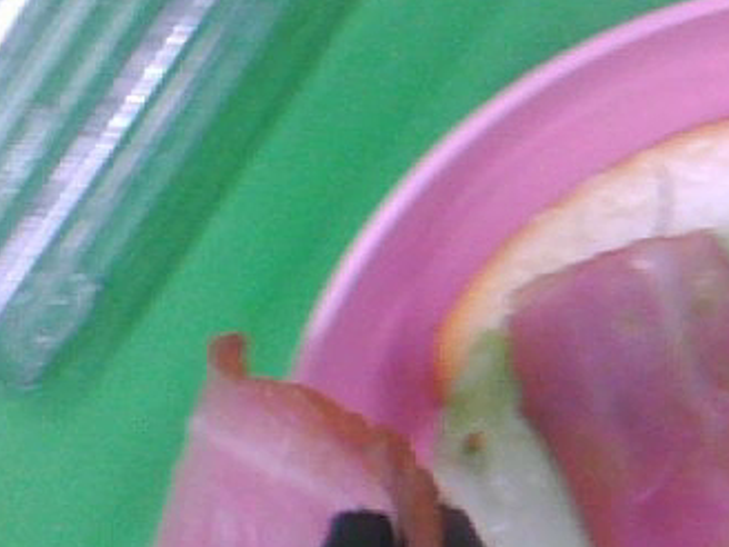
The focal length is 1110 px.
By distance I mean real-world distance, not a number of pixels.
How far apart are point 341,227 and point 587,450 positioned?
0.08 meters

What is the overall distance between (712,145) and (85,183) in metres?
0.14

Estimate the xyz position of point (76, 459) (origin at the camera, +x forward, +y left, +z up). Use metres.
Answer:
(0.260, 0.067, -0.043)

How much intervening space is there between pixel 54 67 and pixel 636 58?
0.14m

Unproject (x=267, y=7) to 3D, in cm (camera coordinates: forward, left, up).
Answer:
(25.1, 2.2, 5.9)

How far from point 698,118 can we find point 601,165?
0.02 m

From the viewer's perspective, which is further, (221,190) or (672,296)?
(221,190)

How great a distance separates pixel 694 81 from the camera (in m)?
0.21

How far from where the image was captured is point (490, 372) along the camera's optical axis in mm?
206

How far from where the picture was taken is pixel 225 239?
0.828 feet

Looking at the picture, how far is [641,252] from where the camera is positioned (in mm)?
199

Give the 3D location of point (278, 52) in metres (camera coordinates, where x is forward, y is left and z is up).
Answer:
(0.251, 0.019, 0.049)

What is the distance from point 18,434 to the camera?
26.4 centimetres

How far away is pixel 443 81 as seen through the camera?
0.788 feet

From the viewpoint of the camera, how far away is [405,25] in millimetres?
243

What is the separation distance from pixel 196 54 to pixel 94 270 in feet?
0.18

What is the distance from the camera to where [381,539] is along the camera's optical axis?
0.353 ft

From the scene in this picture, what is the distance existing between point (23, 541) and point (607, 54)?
6.77 inches

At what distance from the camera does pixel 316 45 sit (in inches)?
9.78

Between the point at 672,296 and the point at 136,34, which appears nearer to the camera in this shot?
the point at 672,296
